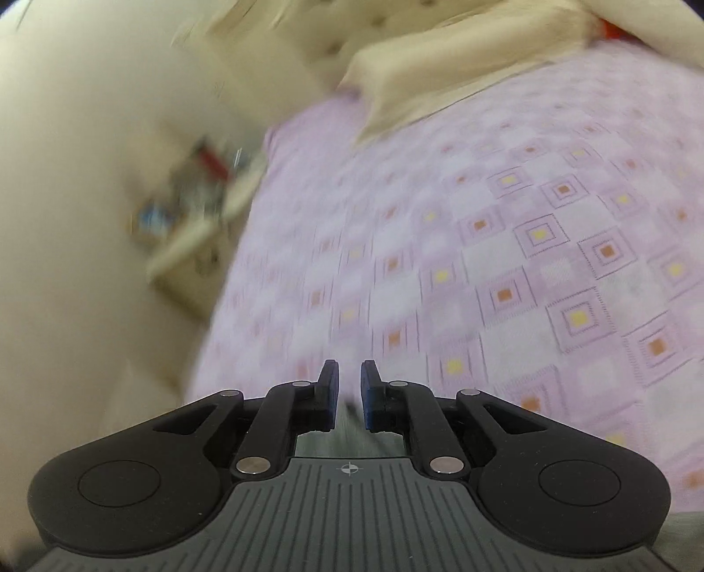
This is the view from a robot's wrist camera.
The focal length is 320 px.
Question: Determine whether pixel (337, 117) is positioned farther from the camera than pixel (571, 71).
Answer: yes

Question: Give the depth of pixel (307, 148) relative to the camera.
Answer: roughly 27.9 inches

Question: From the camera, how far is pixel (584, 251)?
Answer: roughly 7.0 inches

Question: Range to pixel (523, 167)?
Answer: roughly 10.3 inches

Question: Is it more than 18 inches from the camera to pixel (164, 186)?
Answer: yes

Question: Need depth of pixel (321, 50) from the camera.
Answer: roughly 29.9 inches

